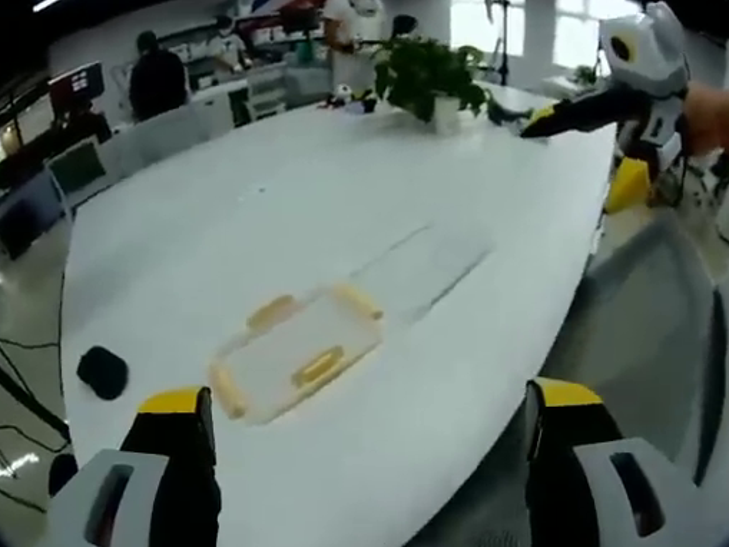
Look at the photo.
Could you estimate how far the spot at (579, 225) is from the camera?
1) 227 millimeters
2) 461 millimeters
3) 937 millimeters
2
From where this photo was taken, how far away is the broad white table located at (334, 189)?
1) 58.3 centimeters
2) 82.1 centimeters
1
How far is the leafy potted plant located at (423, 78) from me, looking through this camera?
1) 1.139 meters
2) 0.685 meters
2
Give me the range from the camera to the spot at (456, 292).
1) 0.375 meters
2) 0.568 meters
1
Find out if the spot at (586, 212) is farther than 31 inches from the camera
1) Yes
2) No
2
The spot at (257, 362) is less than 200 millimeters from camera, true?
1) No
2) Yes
1
